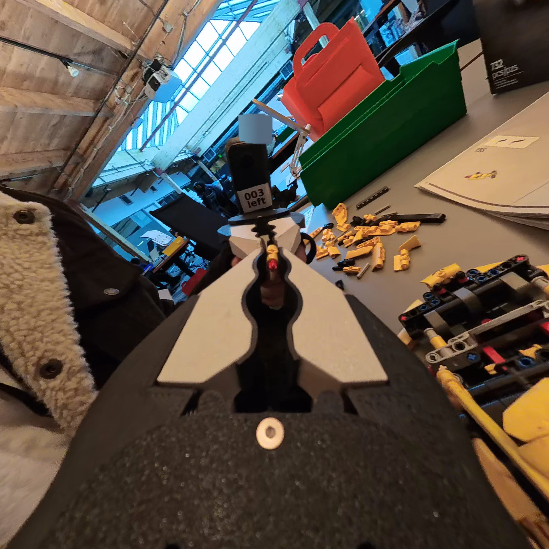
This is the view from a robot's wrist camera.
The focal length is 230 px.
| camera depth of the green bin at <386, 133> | 394 millimetres. |
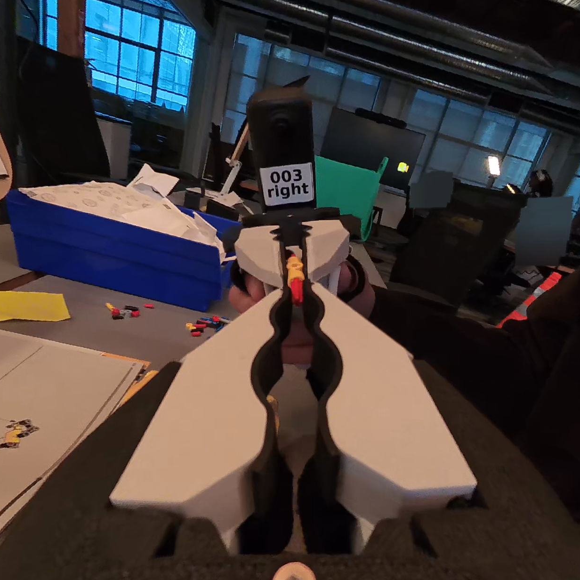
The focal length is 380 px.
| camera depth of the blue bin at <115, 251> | 524 millimetres. |
